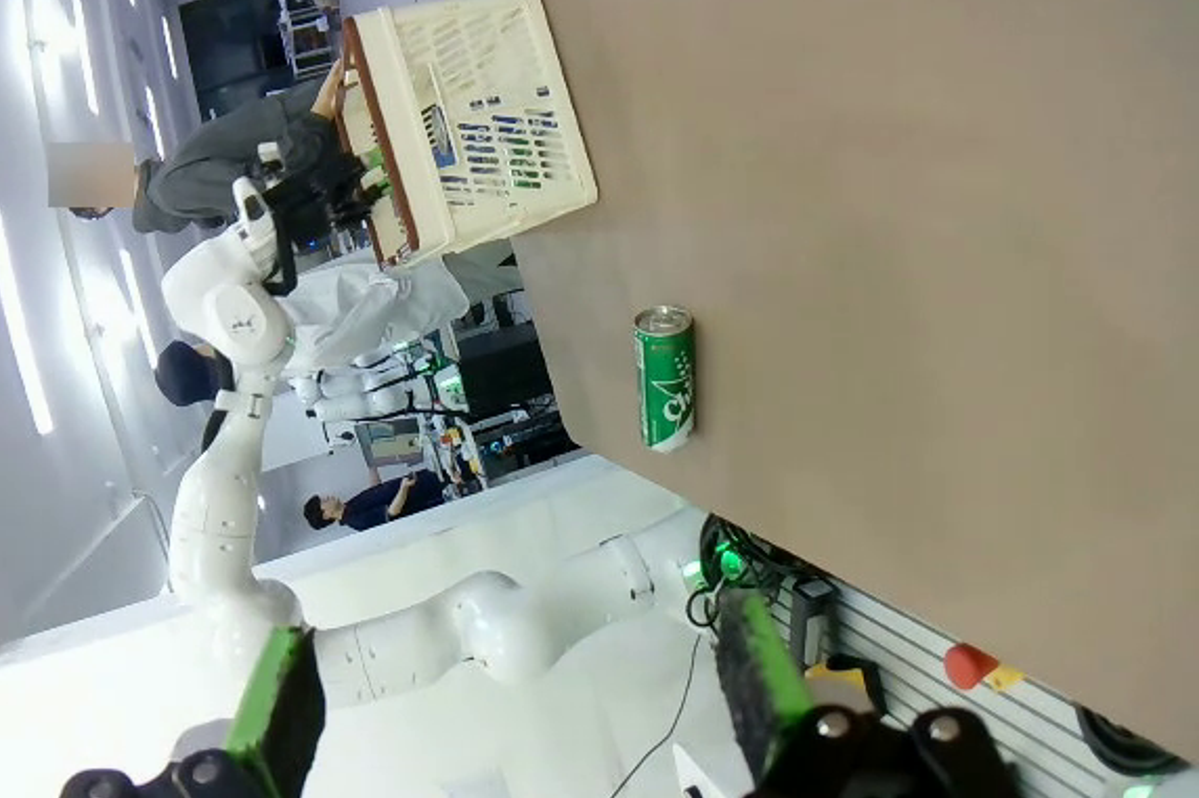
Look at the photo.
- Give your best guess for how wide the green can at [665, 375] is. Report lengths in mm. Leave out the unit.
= 52
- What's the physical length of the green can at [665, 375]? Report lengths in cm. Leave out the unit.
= 13.7
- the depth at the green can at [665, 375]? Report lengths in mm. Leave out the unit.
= 667
